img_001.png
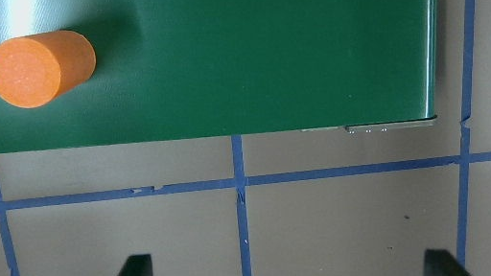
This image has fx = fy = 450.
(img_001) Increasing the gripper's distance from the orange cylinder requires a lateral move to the right.
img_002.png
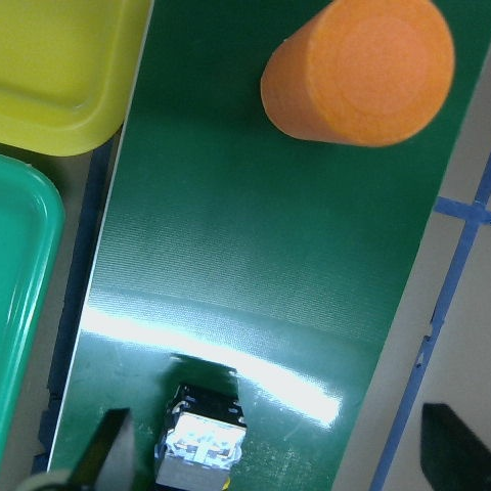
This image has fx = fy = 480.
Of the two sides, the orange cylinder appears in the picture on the right.
